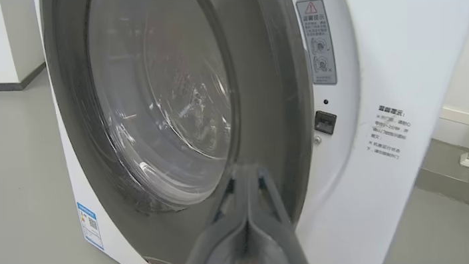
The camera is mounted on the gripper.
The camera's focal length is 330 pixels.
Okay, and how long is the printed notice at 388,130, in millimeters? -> 50
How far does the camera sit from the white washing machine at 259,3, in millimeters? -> 231
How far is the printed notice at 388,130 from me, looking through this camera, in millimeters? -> 322
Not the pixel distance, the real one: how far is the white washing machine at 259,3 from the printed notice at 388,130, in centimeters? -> 18.4
